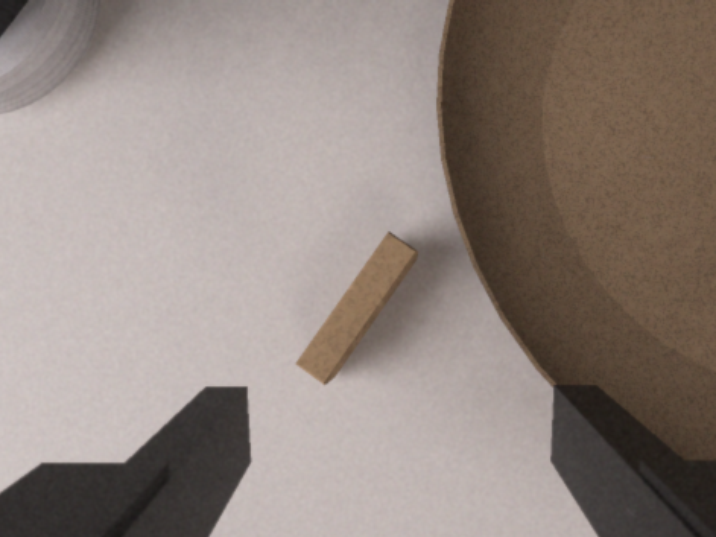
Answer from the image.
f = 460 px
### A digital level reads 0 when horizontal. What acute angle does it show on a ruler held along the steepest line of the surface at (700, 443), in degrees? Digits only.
26

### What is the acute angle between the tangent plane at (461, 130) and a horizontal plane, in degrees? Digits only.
35

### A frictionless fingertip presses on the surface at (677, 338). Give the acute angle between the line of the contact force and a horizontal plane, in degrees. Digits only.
90

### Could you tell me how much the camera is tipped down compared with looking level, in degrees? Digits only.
81

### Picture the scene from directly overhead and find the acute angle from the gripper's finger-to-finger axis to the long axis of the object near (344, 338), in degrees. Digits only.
55

